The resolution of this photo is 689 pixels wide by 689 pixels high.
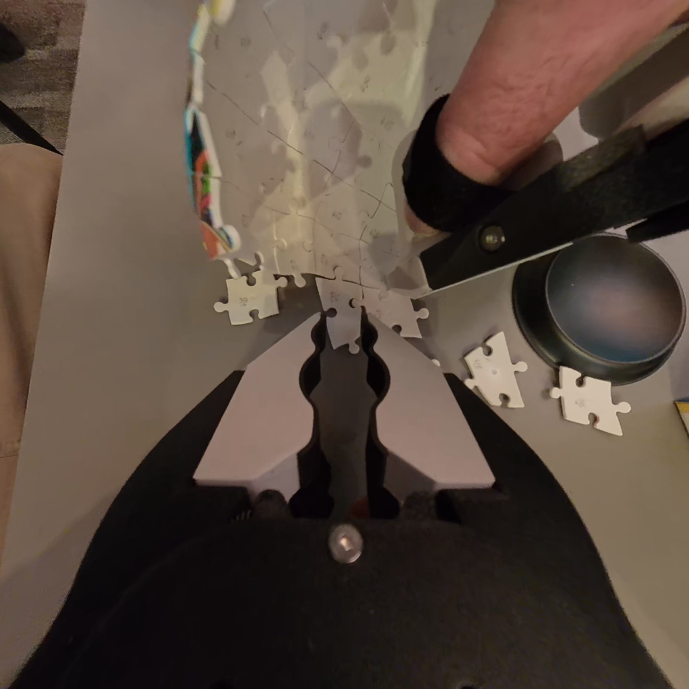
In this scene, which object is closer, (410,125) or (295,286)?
(410,125)

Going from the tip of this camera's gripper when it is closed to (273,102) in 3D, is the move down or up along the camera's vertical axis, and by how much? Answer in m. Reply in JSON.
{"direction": "up", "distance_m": 0.073}

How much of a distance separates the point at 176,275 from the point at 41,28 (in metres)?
1.772

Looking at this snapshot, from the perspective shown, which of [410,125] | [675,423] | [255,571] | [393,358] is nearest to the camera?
[255,571]

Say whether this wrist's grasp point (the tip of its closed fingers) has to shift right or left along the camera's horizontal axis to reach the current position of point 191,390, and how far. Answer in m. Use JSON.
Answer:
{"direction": "left", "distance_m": 0.081}

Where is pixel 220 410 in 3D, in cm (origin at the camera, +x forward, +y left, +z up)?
(8.0, 3.4, -1.8)

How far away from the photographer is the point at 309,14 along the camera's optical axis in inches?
3.54

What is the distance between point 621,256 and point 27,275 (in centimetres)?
34.2

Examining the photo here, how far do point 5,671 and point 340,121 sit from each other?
0.924 feet

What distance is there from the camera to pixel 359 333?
0.522ft

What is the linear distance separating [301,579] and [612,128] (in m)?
0.125

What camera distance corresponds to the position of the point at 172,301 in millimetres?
162

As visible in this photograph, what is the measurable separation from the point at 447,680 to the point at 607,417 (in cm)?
16.5

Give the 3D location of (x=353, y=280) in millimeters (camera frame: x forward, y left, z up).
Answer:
(162, -5, 36)

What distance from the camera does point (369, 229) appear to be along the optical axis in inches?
6.20

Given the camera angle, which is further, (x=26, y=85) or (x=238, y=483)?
(x=26, y=85)

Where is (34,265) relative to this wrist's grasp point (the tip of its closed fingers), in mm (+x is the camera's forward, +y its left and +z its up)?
(24, 190, 34)

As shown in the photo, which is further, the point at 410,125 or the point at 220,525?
the point at 410,125

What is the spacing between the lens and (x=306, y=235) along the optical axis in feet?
0.490

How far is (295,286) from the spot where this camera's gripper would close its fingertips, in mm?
36

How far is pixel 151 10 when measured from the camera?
20.1cm

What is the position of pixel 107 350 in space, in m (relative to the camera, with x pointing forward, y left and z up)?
(0.156, 0.128, -0.003)

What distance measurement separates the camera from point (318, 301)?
0.162 m

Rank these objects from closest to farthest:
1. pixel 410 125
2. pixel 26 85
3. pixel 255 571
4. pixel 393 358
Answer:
1. pixel 255 571
2. pixel 393 358
3. pixel 410 125
4. pixel 26 85

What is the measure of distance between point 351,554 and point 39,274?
239 millimetres

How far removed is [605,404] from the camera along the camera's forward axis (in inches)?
5.88

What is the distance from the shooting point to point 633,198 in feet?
0.167
